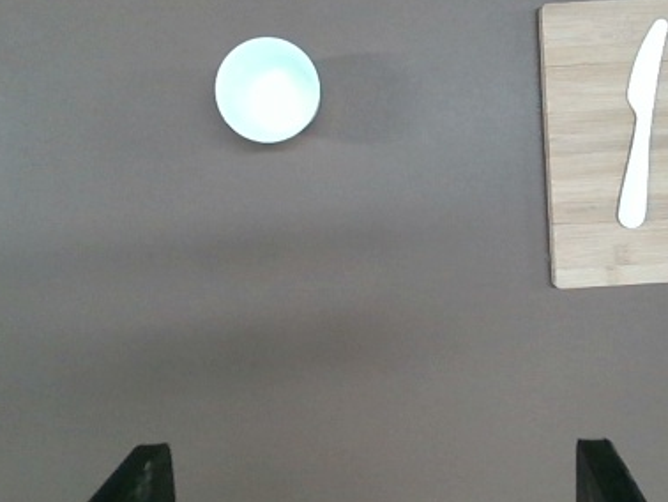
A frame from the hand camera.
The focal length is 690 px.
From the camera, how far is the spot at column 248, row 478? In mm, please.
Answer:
627
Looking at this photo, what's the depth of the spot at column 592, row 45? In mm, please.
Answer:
529
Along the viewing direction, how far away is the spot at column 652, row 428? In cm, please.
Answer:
58
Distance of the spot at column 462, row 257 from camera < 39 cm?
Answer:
No.
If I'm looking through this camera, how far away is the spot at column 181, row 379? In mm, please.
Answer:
623
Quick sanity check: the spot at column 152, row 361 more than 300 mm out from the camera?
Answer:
Yes.
